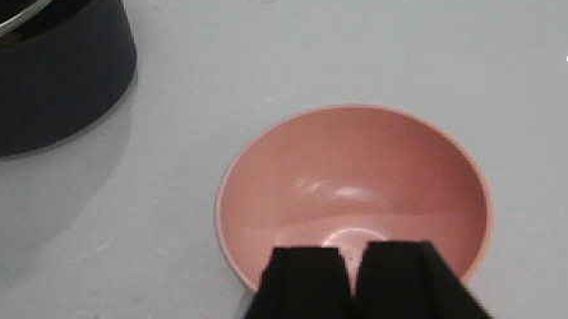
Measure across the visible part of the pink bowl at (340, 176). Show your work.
Physical size ≈ 14.9 cm
Opposite edges: (217, 201), (486, 189)
Size in pixels = √((486 − 217)² + (201 − 189)²) = 269 px
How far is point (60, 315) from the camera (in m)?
0.342
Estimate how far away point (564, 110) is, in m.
0.445
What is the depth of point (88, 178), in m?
0.408
